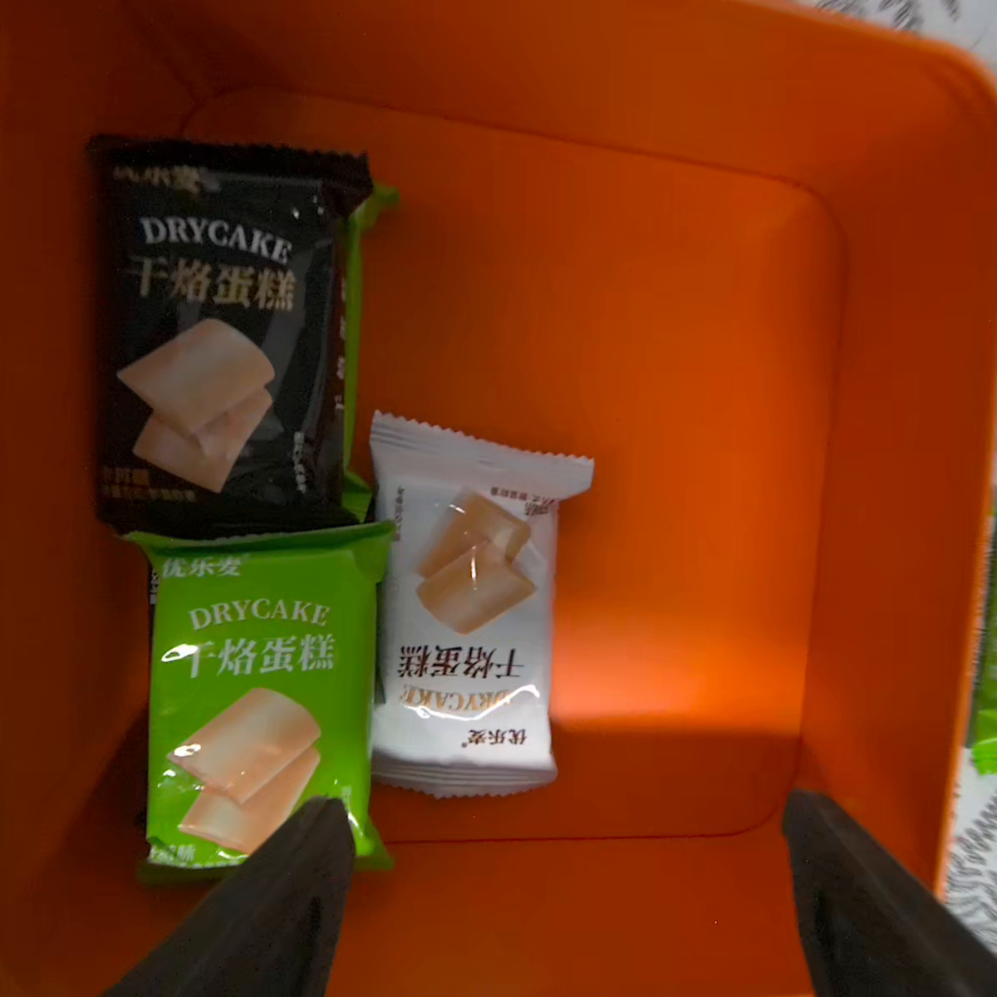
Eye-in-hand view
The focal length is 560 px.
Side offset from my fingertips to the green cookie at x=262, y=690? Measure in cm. Looks like 6.3 cm to the left.
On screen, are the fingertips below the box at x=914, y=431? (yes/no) Yes.
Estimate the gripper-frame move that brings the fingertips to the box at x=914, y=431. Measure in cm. The gripper should go 9.1 cm to the right, 3.8 cm up and 7.2 cm forward.
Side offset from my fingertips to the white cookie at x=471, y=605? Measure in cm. Looks like 2.1 cm to the left.
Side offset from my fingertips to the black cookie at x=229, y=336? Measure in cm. Looks like 6.7 cm to the left.
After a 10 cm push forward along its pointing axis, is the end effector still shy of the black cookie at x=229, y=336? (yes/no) no
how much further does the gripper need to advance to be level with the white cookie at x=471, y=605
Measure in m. 0.052 m more.
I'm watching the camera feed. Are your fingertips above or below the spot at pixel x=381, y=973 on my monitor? In the photo, the fingertips are above the spot at pixel x=381, y=973.
